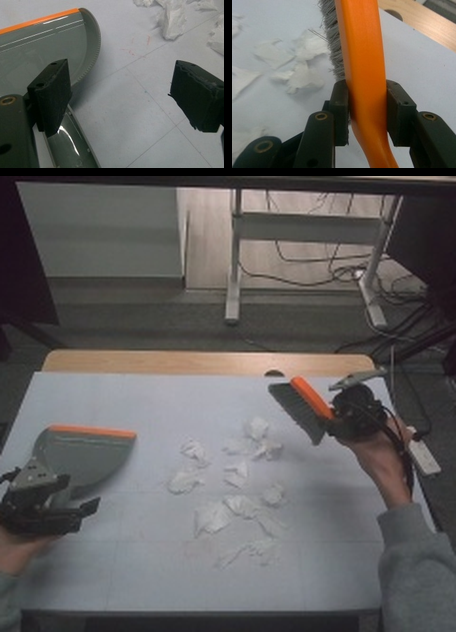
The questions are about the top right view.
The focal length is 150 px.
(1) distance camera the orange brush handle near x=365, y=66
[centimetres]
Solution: 8 cm
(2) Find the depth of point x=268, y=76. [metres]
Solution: 0.21 m
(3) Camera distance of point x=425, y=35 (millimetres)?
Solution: 266 mm
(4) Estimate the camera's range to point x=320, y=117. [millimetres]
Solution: 74 mm
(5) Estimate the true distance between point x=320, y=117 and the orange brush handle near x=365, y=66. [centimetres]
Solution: 4 cm
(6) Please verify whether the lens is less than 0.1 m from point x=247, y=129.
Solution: no
